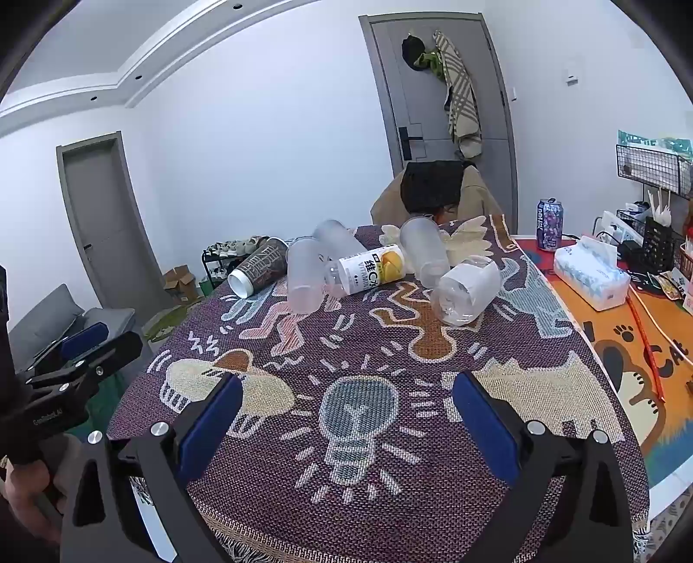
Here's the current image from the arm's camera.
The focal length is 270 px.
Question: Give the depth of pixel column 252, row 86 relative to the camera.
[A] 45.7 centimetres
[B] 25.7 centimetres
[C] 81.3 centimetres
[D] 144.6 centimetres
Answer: D

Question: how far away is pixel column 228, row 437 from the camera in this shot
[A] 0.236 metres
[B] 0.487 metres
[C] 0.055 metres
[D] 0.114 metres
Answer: A

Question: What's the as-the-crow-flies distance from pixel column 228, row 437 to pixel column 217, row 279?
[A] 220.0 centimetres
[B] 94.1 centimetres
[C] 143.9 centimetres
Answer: A

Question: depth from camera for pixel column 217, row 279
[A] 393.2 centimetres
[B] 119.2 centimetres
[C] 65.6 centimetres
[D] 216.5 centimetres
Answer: D

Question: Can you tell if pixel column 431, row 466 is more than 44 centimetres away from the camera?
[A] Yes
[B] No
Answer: B

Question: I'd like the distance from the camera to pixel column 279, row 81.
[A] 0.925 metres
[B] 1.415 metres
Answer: B

